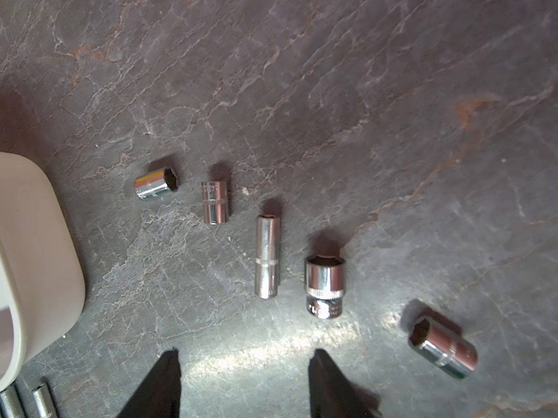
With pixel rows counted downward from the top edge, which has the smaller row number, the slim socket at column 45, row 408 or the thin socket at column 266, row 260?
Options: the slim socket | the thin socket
the thin socket

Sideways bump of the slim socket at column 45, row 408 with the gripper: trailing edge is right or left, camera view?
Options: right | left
right

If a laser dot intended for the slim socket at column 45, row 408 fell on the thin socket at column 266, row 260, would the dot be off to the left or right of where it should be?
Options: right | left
right

